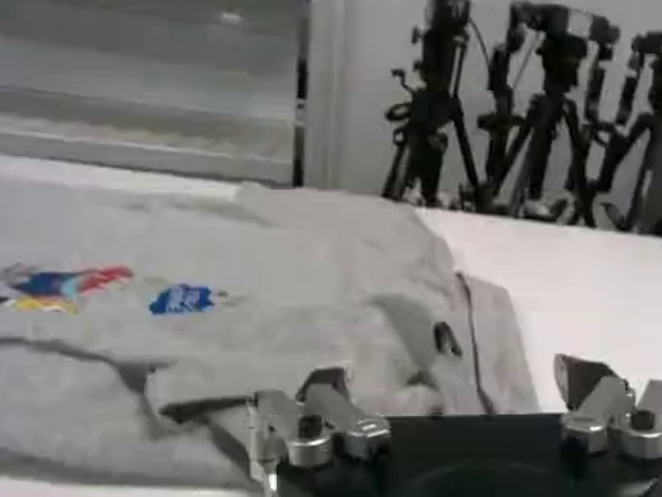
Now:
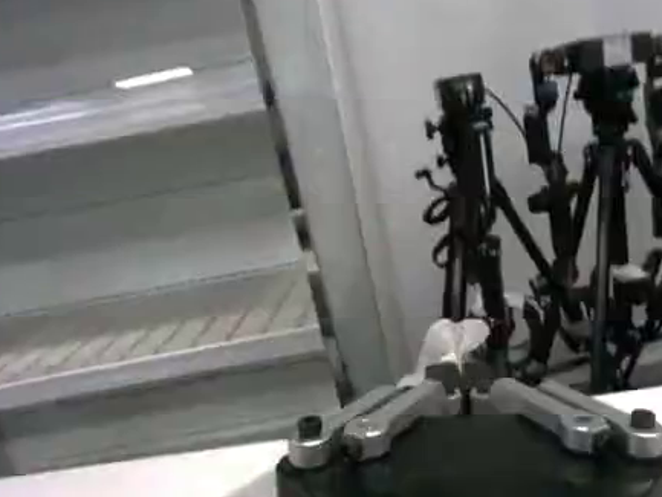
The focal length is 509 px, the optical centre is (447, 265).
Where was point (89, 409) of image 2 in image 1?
hidden
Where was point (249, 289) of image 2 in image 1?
[216, 126]
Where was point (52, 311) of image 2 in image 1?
[7, 89]
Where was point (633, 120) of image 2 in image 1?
[575, 83]
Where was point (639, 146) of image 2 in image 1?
[574, 106]
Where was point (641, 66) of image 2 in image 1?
[594, 45]
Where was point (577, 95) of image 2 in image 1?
[539, 51]
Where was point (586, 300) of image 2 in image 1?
[499, 211]
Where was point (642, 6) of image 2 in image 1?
[613, 4]
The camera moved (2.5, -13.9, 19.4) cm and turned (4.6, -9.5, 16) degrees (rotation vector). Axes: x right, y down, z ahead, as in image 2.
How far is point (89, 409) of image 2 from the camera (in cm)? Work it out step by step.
Same point in image 1: hidden, so can't triangulate
Depth by eye ~ 113.7 cm
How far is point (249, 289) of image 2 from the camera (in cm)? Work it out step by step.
Same point in image 1: (216, 126)
Lens distortion: small
Corrected for the turn = (216, 126) rotated by (-4.6, 9.5, -16) degrees = (292, 228)
Parallax in y = 228 - 289 = -61 px
Pixels from centre = 228 - 265 = -37 px
Depth = (focal length * move down - pixels from centre * move ahead) / parallax = (509 * (-13.9) - (-37) * 19.4) / (-61) = (-7075.1 - (-717.8)) / (-61) = -6357.3 / (-61) = 104.2 cm
